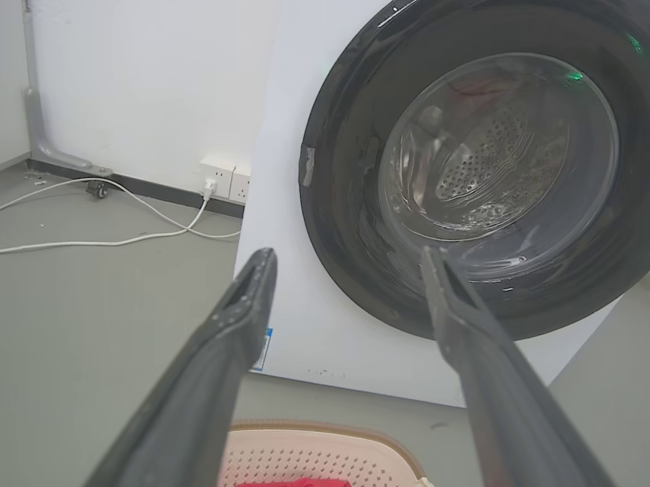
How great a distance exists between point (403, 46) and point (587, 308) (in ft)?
1.470

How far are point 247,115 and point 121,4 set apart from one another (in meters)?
0.396

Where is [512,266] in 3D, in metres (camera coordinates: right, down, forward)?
(0.279, 0.034, 0.529)

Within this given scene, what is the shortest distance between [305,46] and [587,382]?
3.516 feet

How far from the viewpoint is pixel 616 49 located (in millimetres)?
356

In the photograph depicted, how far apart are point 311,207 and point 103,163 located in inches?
39.12

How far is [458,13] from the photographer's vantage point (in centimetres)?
35.8

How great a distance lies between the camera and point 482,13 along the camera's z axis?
0.356 m

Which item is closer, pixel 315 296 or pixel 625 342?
pixel 315 296

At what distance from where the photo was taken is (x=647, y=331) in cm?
118.8

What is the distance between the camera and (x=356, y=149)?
44.0 cm

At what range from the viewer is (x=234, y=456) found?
1.619 ft

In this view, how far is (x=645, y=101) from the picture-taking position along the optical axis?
1.231ft

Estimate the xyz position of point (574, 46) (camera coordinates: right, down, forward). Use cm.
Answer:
(27.0, -21.5, 36.7)

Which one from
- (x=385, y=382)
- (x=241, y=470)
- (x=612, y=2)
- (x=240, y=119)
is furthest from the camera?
(x=240, y=119)

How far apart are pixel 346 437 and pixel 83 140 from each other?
1.138m

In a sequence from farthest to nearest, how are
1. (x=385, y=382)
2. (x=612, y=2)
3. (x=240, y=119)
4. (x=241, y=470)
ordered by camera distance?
(x=240, y=119) > (x=385, y=382) > (x=241, y=470) > (x=612, y=2)

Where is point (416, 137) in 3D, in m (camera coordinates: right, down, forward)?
(0.117, -0.138, 0.464)

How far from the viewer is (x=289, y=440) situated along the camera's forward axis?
19.67 inches

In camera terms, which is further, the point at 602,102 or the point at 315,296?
the point at 315,296

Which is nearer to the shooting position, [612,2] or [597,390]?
[612,2]

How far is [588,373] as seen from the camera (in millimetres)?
954

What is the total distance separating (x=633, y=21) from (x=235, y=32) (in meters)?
0.883
